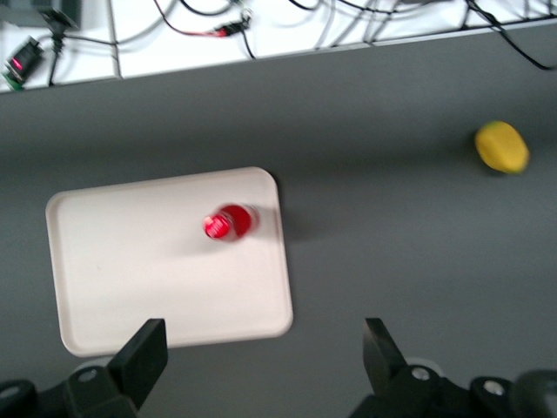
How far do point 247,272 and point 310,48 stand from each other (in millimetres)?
376

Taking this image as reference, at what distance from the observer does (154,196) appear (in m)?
0.542

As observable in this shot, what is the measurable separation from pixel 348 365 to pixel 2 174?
0.647 metres

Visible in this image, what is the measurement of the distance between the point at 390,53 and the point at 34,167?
61.0cm

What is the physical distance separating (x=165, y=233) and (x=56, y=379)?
30.2 cm

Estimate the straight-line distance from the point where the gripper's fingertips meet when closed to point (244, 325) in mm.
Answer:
407

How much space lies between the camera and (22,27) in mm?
558

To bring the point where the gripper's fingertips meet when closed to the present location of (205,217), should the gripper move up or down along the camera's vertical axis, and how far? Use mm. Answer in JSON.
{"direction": "up", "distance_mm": 41}

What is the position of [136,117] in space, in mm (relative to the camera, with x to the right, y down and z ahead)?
(-239, -151, 544)

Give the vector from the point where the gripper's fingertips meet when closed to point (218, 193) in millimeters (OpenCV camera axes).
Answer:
(-94, -78, 384)

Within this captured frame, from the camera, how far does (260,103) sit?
0.540 m

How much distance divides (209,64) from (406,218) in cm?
40.6

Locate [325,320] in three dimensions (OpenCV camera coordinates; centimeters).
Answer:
(6.9, 17.7, 53.6)

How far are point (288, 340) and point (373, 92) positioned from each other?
1.377 ft

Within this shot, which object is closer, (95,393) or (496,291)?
(95,393)

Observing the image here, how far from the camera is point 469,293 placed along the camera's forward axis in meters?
0.531

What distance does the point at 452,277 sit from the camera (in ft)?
1.745

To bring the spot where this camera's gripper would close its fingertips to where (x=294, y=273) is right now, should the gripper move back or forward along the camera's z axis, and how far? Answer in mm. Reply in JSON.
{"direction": "forward", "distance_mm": 383}

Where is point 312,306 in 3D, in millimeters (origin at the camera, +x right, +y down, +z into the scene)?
(47, 156, 536)

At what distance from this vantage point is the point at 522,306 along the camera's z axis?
530 millimetres

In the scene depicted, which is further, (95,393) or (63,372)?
(63,372)

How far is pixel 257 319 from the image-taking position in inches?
21.10

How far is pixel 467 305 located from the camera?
531mm

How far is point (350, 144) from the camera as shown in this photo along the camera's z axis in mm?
536
